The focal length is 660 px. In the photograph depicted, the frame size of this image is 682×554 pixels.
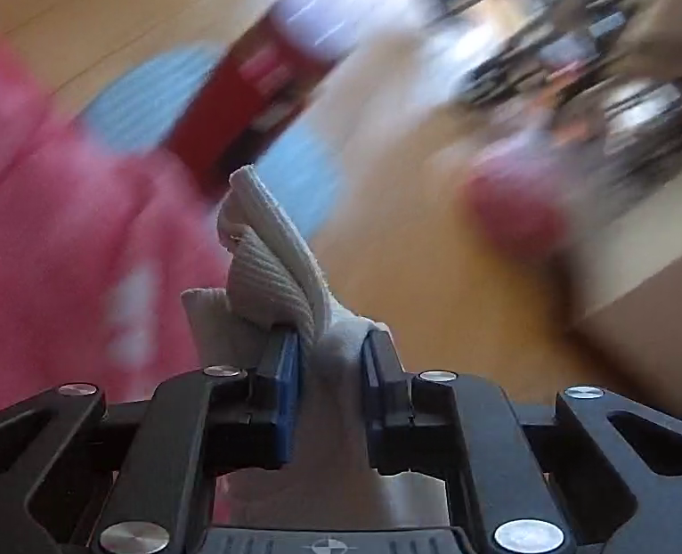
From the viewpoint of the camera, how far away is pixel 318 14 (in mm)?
478

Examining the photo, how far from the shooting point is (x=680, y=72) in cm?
124.8

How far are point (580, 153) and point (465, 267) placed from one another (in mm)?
442

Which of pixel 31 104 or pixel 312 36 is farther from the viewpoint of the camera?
pixel 312 36

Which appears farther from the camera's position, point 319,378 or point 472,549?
point 319,378

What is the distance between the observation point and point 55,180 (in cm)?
22.2

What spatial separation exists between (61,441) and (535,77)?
5.666ft

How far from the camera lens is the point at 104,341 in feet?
0.656

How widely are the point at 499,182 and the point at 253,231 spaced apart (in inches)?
49.76

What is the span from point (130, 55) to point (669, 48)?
3.498 ft

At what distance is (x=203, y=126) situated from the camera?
0.504m

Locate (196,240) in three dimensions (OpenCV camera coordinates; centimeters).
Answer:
(-5.6, -1.4, 25.6)

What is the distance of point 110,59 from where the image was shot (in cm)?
96.9

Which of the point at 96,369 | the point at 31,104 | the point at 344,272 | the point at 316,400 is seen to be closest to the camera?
the point at 316,400

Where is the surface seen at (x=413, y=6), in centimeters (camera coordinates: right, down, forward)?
(21.3, -77.8, 181.8)

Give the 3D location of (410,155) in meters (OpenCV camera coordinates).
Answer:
(0.145, -0.253, 1.381)

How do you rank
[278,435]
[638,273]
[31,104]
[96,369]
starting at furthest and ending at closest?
[638,273] > [31,104] > [96,369] > [278,435]

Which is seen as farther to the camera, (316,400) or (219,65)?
(219,65)

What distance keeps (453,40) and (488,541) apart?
6.359ft

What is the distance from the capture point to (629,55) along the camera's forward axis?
1.266 meters

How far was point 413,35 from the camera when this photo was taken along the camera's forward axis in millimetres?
1702

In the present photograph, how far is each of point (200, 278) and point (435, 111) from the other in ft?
4.569

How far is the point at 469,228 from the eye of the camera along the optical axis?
1.375 meters
